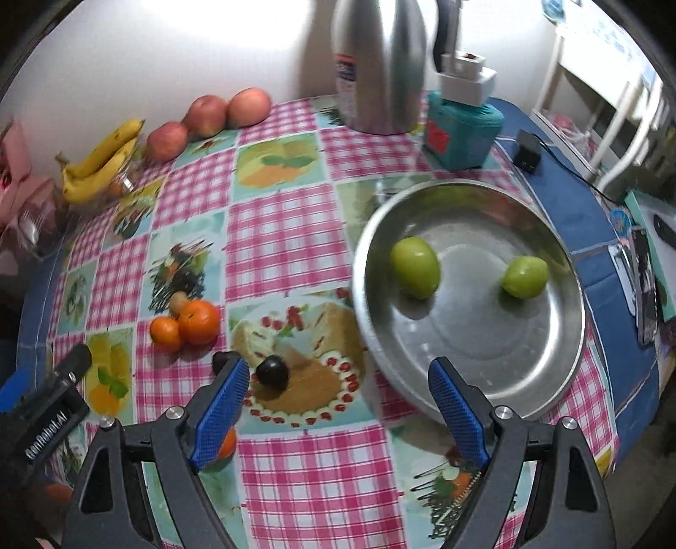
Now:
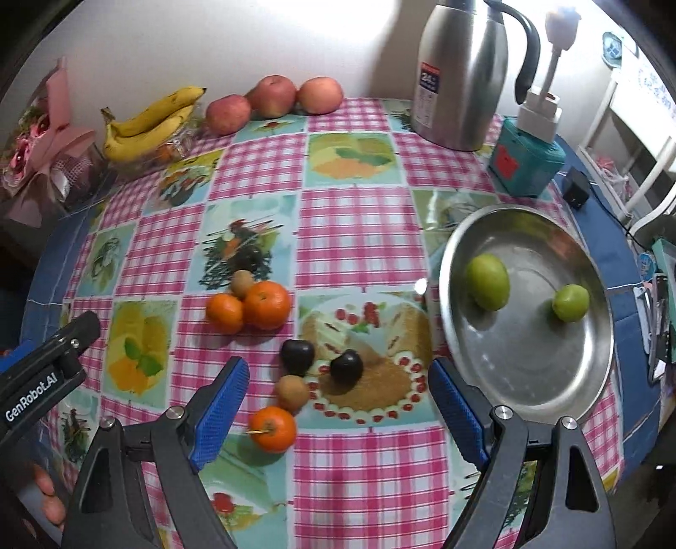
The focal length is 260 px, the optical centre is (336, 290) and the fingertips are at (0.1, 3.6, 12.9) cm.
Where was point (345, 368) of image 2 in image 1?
[268, 374]
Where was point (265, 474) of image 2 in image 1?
[218, 479]
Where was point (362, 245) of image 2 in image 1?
[284, 250]
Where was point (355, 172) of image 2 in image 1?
[279, 178]
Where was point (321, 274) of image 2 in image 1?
[247, 285]
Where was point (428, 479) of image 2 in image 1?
[373, 480]
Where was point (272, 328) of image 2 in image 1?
[205, 342]
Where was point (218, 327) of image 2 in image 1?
[164, 347]
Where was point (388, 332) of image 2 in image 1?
[312, 334]
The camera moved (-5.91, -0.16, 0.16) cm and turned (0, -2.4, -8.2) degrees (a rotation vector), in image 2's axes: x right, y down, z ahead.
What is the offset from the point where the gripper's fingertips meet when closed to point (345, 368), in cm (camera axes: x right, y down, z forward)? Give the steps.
Match in image 1: (268, 374)
Lens distortion: too large to triangulate
Depth by eye ~ 18.5 cm
Right of the camera ~ 0.7 cm
Down from the camera ~ 5.7 cm
Offset = (right, down, depth) - fingertips = (0.7, 5.7, 18.5) - (0.1, 3.6, 12.9) = (0.6, 2.1, 5.6) cm
Between the fingers? no
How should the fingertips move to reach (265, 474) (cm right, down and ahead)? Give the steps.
Match in image 1: (218, 479)
Lens distortion: too large to triangulate
Depth by eye ~ 16.6 cm
Right of the camera ~ -5.8 cm
Down from the camera ~ 14.9 cm
Offset = (right, down, depth) - fingertips = (-5.8, 14.9, 16.6) - (0.1, 3.6, 12.9) = (-5.9, 11.3, 3.7) cm
Between the fingers? no
